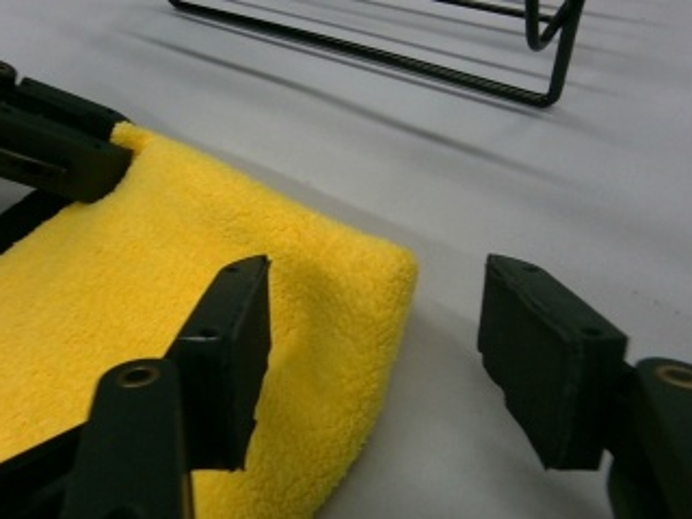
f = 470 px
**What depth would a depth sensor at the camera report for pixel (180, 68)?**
21.3 cm

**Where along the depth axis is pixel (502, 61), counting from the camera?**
17.3 cm

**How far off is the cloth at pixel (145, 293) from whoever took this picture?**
12.4 cm

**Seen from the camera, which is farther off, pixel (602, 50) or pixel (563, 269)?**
Pixel (602, 50)

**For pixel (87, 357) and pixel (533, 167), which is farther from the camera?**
Pixel (533, 167)

